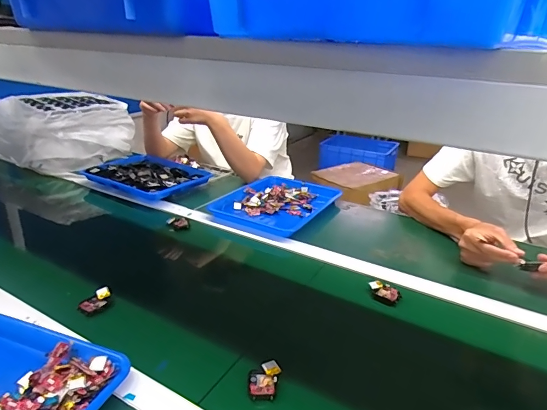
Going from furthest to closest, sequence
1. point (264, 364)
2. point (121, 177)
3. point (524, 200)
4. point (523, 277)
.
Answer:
point (121, 177) → point (524, 200) → point (523, 277) → point (264, 364)

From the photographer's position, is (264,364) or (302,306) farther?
(302,306)

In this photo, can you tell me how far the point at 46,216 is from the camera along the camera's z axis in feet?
4.132

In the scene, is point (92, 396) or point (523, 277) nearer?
point (92, 396)

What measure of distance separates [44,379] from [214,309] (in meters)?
1.070

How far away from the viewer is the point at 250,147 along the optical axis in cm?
117.5

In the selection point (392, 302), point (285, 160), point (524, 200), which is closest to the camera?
point (392, 302)

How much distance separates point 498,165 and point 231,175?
0.706 meters

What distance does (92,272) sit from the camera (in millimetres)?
1393

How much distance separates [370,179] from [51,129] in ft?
5.745

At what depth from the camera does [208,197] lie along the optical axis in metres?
1.096

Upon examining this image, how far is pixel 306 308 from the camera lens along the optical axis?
0.981 m

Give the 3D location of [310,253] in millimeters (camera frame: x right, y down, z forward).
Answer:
(74, 98, 787)

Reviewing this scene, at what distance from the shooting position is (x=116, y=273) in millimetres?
1403

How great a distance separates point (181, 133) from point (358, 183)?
1.331 m

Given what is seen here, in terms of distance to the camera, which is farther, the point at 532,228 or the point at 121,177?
the point at 121,177

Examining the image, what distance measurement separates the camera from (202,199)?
108.2 cm

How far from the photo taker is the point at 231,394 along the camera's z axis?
1.616 feet

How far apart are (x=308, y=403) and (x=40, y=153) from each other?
1047 mm

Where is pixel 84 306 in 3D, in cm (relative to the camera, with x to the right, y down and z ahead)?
(-30.0, 16.1, 62.2)

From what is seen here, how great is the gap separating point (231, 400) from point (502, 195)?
2.592 ft

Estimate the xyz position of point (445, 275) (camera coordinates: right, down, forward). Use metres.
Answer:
(0.346, 0.143, 0.784)

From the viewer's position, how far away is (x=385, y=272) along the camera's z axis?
28.37 inches
